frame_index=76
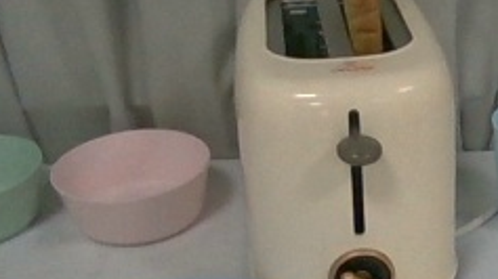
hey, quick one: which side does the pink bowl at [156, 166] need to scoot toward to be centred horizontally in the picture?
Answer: Right.
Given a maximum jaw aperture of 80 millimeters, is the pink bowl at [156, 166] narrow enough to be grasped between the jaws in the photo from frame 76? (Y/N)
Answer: N.
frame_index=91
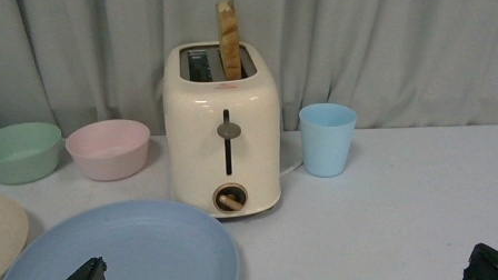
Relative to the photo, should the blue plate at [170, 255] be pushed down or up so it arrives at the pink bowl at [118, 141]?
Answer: Up.
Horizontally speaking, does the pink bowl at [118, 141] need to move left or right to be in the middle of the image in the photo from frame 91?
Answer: Right.
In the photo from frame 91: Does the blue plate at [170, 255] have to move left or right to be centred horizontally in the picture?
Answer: Right.
